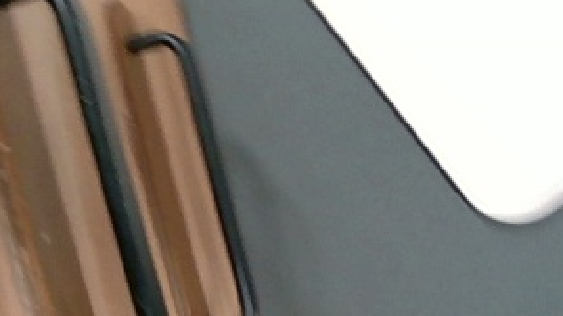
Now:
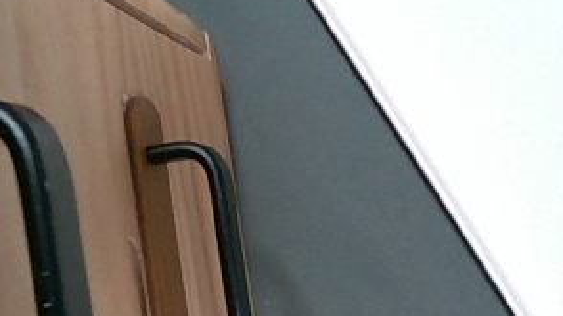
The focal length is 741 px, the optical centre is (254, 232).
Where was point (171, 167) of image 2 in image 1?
[147, 57]
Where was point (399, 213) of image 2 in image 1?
[337, 91]
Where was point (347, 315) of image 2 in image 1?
[303, 180]
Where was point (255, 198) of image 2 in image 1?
[217, 92]
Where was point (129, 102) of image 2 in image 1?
[109, 5]
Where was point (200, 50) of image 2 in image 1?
out of view
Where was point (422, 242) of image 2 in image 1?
[358, 112]
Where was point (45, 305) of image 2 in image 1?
[84, 101]
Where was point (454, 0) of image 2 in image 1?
out of view
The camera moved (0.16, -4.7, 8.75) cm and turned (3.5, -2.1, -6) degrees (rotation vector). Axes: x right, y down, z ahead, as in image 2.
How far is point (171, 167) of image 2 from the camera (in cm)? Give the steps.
Same point in image 1: (147, 57)
Lens distortion: small
With the camera's turn undone = (147, 57) rotated by (-3.5, 2.1, 6) degrees = (192, 96)
Parallax in y = 96 - 167 = -71 px
Pixels from centre = 96 - 232 = -136 px
Depth = (focal length * move down - pixels from centre * move ahead) / parallax = (741 * (-4.7) - (-136) * 8.75) / (-71) = (-3482.7 - (-1190)) / (-71) = -2292.7 / (-71) = 32.3 cm
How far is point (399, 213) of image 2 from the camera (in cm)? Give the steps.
Same point in image 1: (337, 91)
Lens distortion: small
With the camera's turn undone = (337, 91) rotated by (-3.5, 2.1, 6) degrees = (376, 148)
Parallax in y = 148 - 213 = -65 px
Pixels from centre = 148 - 232 = -84 px
Depth = (focal length * move down - pixels from centre * move ahead) / parallax = (741 * (-4.7) - (-84) * 8.75) / (-65) = (-3482.7 - (-735)) / (-65) = -2747.7 / (-65) = 42.3 cm
